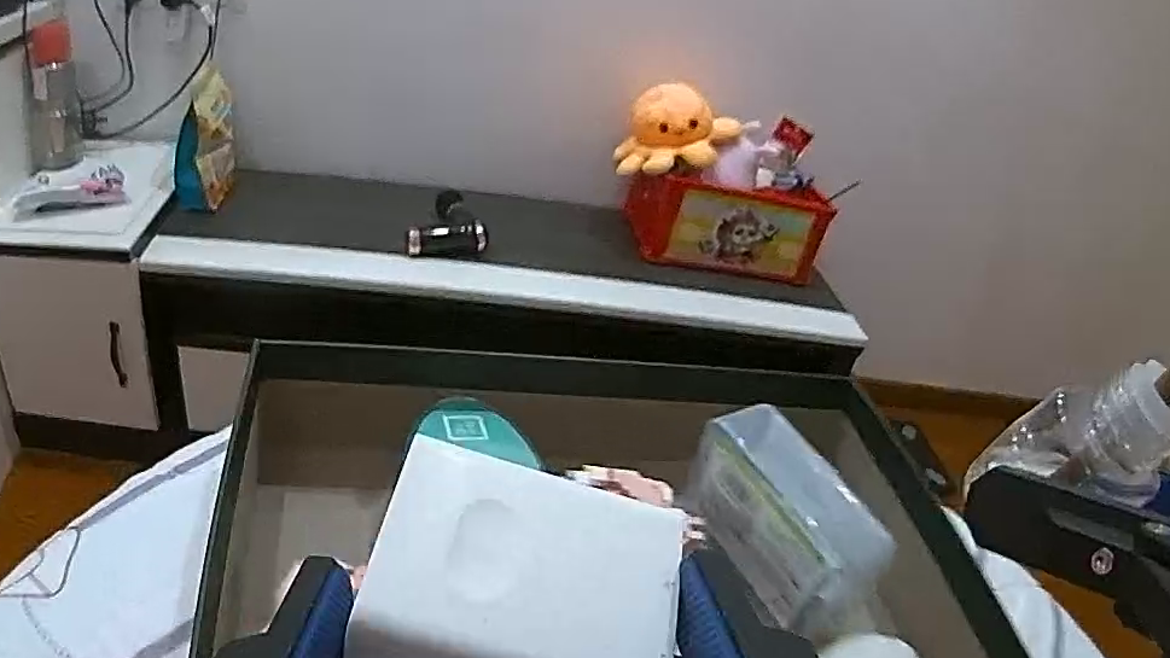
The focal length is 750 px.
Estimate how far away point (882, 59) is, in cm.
124.5
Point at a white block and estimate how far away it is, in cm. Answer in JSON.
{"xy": [512, 589], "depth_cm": 10.7}
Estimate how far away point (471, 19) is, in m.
1.18
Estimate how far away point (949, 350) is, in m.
1.69
